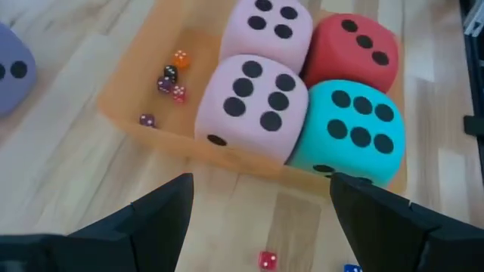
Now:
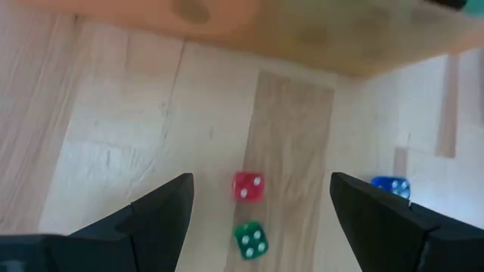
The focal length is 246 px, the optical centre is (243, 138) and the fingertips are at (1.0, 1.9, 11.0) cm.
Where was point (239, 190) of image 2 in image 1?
[263, 262]
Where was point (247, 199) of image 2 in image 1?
[267, 268]
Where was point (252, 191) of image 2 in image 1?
[270, 264]
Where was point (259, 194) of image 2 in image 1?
[274, 266]
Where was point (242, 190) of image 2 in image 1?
[264, 262]
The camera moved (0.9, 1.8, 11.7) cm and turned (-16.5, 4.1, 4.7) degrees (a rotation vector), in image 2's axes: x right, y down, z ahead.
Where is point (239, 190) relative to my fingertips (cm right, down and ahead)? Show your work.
In image 1: (263, 262)
Lens distortion: small
With the camera's turn undone = (263, 262) rotated by (16.5, -4.1, -4.7) degrees = (251, 181)
Disparity in x = 251 - 239 = 12 px
Pixels from centre = 251 - 243 = 8 px
Depth = (focal length * move right - pixels from centre * move ahead) / disparity = (246 * 0.9 - 8 * 11.7) / 12 = (221.4 - 93.6) / 12 = 127.8 / 12 = 10.7 cm
Right of the camera = (x - centre x) * depth / focal length = (239 - 243) * 10.7 / 246 = -0.2 cm
Down from the camera = (y - centre y) * depth / focal length = (190 - 138) * 10.7 / 246 = 2.3 cm
Offset = (right, down, depth) - fingertips = (-0.2, 2.3, 10.7) - (1.0, 1.9, 11.0) = (-1.2, 0.4, -0.3) cm
If I closed now, would that point be between the fingertips? yes
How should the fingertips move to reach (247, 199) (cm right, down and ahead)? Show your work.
In image 1: (267, 268)
Lens distortion: small, but the shift is too small to rely on once the turn is undone
Depth ~ 11.5 cm
Right of the camera = (x - centre x) * depth / focal length = (247 - 243) * 11.5 / 246 = 0.2 cm
Down from the camera = (y - centre y) * depth / focal length = (199 - 138) * 11.5 / 246 = 2.9 cm
Offset = (right, down, depth) - fingertips = (0.2, 2.9, 11.5) - (1.0, 1.9, 11.0) = (-0.8, 1.0, 0.5) cm
If I closed now, would that point be between the fingertips? maybe
